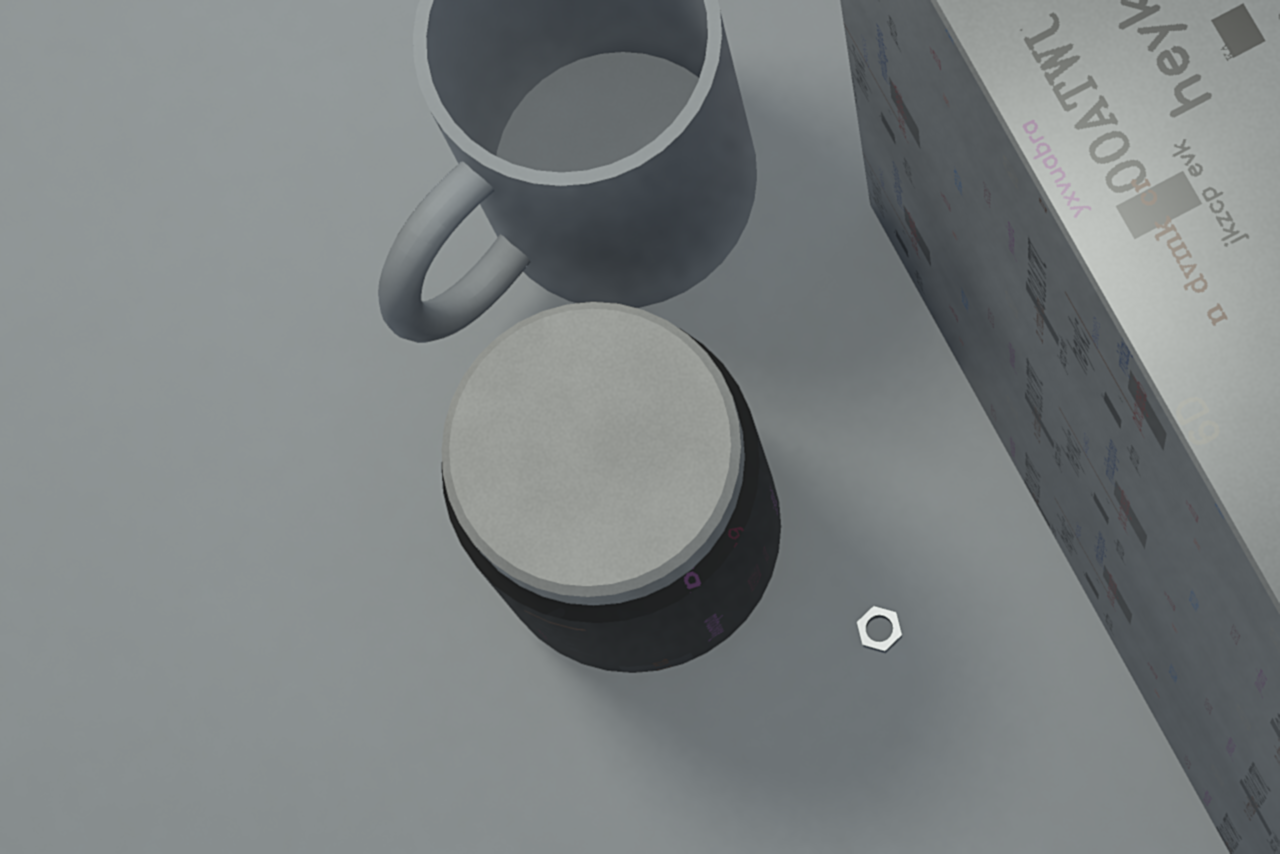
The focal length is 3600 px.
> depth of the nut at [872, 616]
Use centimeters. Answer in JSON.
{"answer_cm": 86.8}
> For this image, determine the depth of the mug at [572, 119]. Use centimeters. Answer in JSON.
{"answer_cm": 90.4}
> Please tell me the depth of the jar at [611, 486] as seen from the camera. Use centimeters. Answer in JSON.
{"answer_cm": 78.3}
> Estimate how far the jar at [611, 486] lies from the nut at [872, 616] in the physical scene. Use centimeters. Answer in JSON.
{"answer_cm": 11.1}
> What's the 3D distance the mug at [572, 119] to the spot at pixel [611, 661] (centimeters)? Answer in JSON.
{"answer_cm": 14.2}
